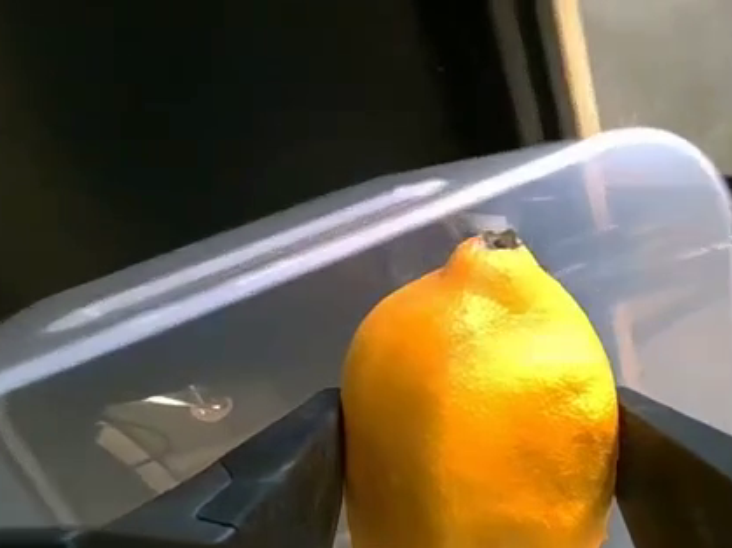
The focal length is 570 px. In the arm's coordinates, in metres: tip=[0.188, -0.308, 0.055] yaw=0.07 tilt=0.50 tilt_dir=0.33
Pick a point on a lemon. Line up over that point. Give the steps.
Lemon: pixel (481, 435)
Going straight down, the gripper lands at: (486, 412)
Gap right in the picture ≈ -0.015 m
Gap up in the picture ≈ 0.006 m (as if seen from straight overhead; perspective puts the point's pixel below the landing spot)
Picture right, in the arm's axes = (cos(yaw), sin(yaw)) = (cos(0.07), sin(0.07)) = (0.998, 0.070)
Picture up, in the arm's axes = (-sin(yaw), cos(yaw)) = (-0.070, 0.998)
Move = gap right · picture right + gap up · picture up = -0.015 · (0.998, 0.070) + 0.006 · (-0.070, 0.998) = (-0.015, 0.005) m
Target = tip + move = (0.188, -0.308) + (-0.015, 0.005) = (0.173, -0.303) m
Distance to move = √((-0.015)² + 0.005²) = 0.016 m
Lined up to begin with (within 0.02 m)? 0.016 < 0.02, so yes
